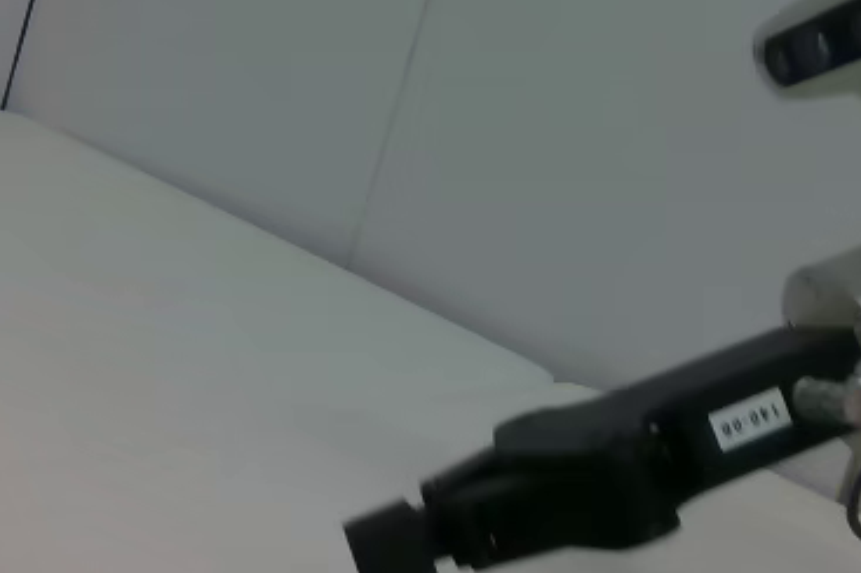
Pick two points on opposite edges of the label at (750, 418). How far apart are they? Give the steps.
Physical size: about 2.3 cm
Endpoints: (716, 433), (785, 405)
Size in pixels = sqrt((785 - 716)^2 + (433 - 405)^2) = 74 px
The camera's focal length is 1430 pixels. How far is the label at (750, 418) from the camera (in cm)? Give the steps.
Distance from the camera = focal length * physical size / size in pixels = 1430 * 2.3 / 74 = 44.4 cm
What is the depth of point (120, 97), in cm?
119.8
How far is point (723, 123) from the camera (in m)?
0.92
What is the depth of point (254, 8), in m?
1.13
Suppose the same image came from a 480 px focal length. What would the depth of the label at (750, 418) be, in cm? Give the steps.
Distance from the camera = focal length * physical size / size in pixels = 480 * 2.3 / 74 = 14.9 cm
